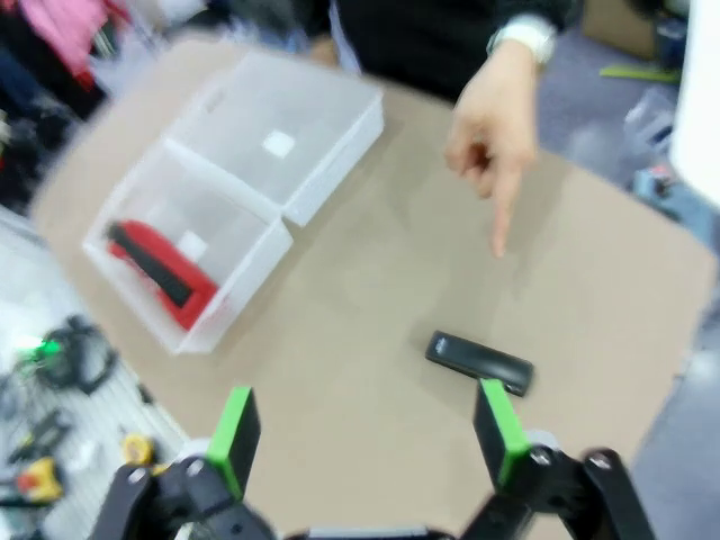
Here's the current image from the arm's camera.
What's the distance to the spot at pixel x=81, y=28 from the camera position?
[1] 69.0 cm
[2] 21.0 cm
[3] 38.0 cm
[4] 125.2 cm
[4] 125.2 cm
What's the distance to the black stapler at x=477, y=361 from the camera position?
[1] 59.2 cm
[2] 39.1 cm
[2] 39.1 cm
What's the distance to the spot at pixel x=147, y=253 from the camera position?
[1] 27.7 cm
[2] 47.1 cm
[2] 47.1 cm
What's the distance to the spot at pixel x=474, y=42 from the camera position?
[1] 10.2 cm
[2] 54.3 cm
[3] 17.9 cm
[4] 31.2 cm
[2] 54.3 cm
What's the distance to the spot at pixel x=397, y=473 from the camera position?
[1] 41.6 cm
[2] 25.5 cm
[1] 41.6 cm
What's the distance to the spot at pixel x=287, y=178 from the camera position?
[1] 32.1 cm
[2] 58.0 cm
[2] 58.0 cm
